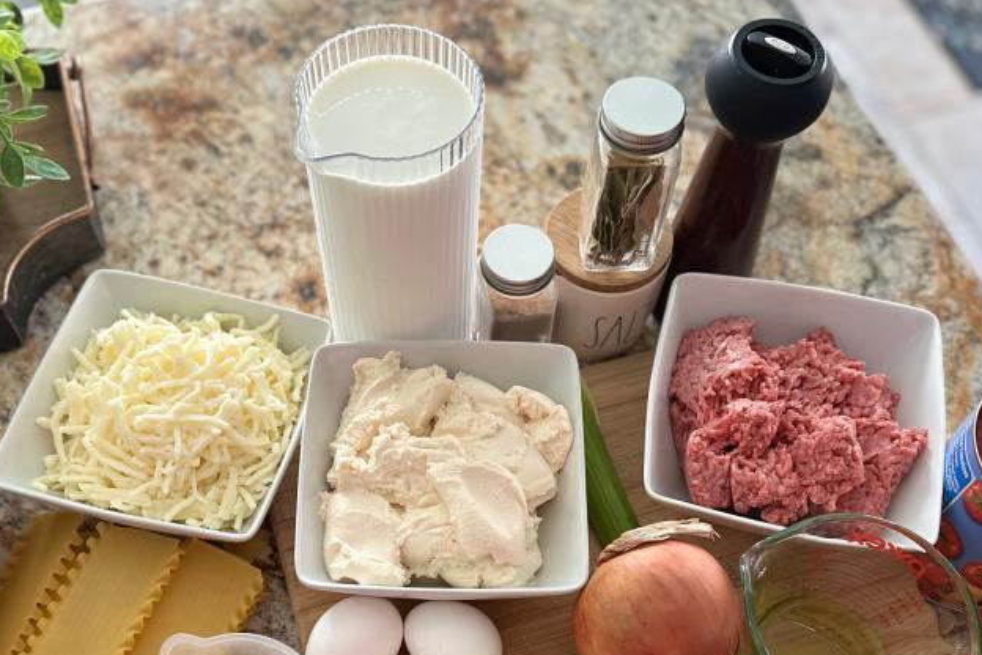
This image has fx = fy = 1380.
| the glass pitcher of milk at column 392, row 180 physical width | 8.3 centimeters |
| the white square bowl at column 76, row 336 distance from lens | 74.6 centimeters |
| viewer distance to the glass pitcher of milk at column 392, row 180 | 65.2 centimeters |
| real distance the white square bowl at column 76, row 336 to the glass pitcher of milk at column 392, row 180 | 20.9 centimeters |
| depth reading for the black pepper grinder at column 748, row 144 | 70.0 centimeters |
